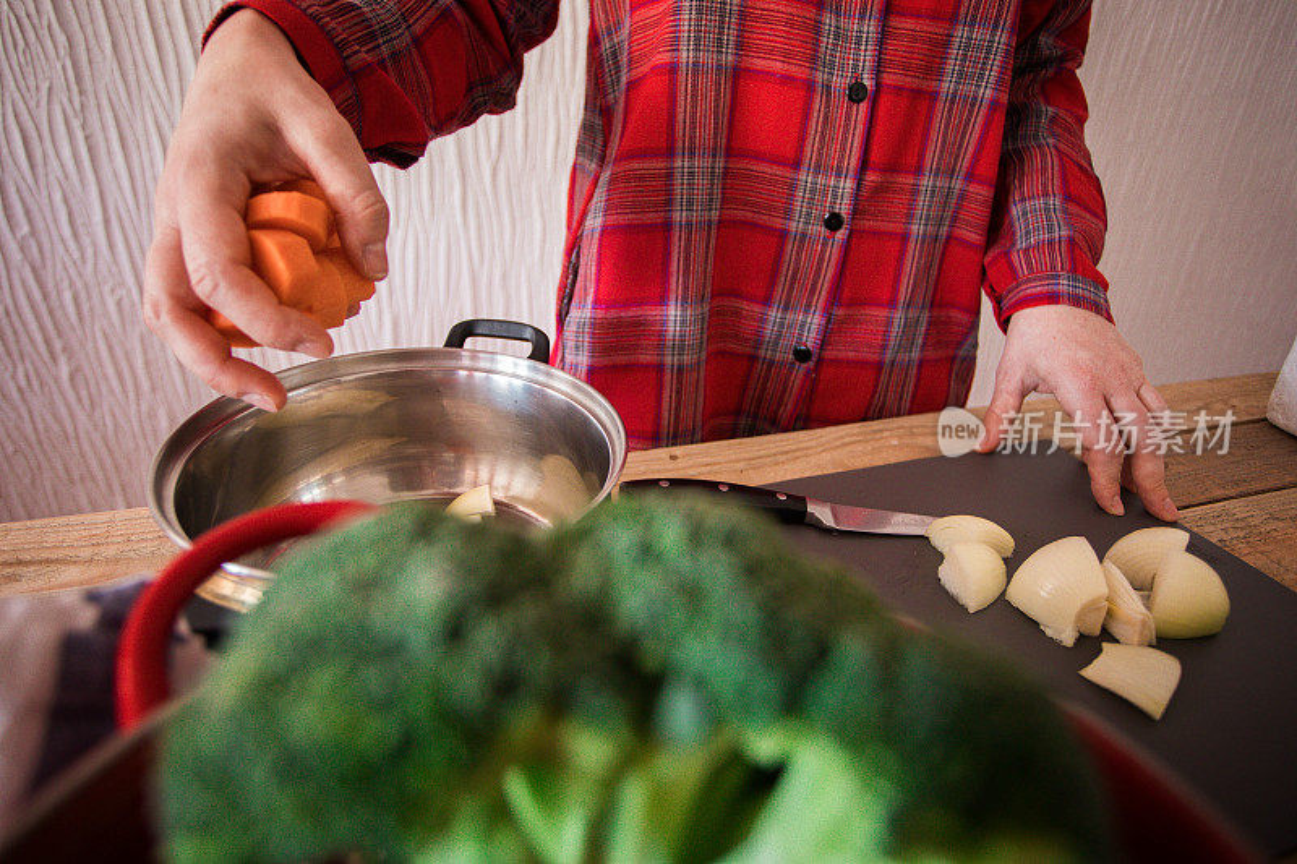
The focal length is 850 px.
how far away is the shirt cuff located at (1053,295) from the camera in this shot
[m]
0.540m.

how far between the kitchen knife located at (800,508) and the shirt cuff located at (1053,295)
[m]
0.240m.

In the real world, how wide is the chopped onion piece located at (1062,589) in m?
0.046m.

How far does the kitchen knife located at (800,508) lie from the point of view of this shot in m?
0.441m.

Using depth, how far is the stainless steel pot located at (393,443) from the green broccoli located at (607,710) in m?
0.320m.

